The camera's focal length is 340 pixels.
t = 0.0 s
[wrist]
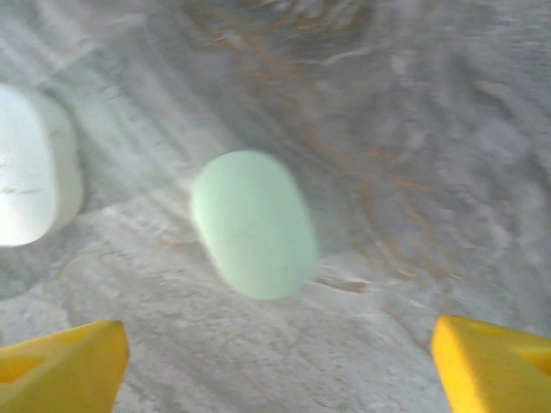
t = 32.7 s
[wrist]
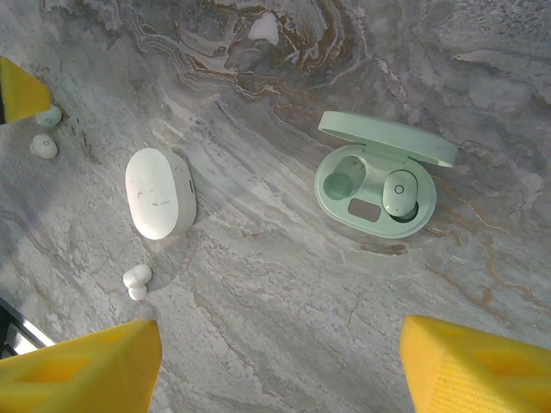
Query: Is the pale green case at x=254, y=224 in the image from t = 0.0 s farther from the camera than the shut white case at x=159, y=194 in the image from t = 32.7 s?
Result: No.
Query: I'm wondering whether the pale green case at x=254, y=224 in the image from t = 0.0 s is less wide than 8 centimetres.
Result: Yes.
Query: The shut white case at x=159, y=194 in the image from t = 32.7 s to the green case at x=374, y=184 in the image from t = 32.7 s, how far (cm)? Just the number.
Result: 12.8
